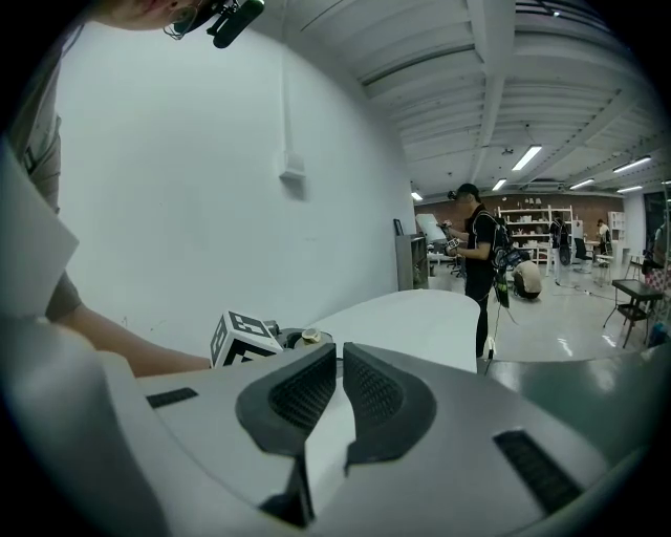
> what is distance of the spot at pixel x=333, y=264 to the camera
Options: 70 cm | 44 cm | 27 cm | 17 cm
70 cm
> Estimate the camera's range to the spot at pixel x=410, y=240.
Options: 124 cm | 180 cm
124 cm
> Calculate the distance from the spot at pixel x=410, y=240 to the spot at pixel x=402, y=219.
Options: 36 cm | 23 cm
36 cm
